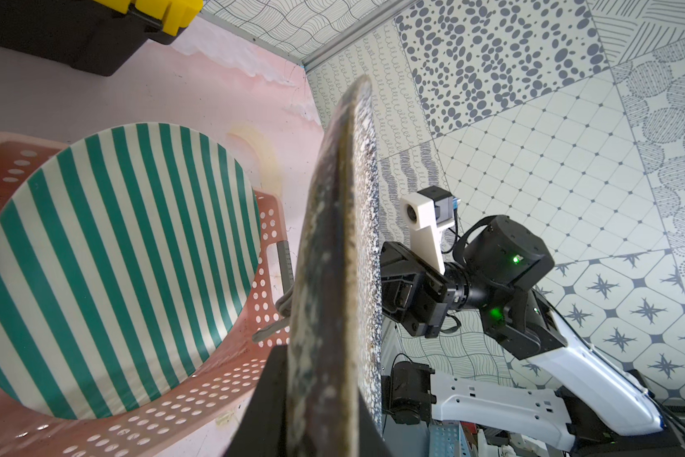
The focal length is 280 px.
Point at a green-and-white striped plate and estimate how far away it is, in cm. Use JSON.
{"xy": [116, 264], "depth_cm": 23.8}
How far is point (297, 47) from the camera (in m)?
0.773
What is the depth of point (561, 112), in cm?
60.2
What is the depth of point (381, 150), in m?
0.812
